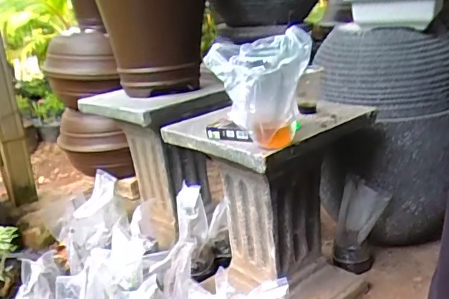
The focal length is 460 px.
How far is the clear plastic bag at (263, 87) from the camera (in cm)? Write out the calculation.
Edge pixels: (268, 37), (268, 149)
Real size ≈ 19.0 cm
Size in pixels = 149 - 37 = 112 px
Depth = focal length · real size / size in pixels = 460 · 19.0 / 112 = 78.0 cm
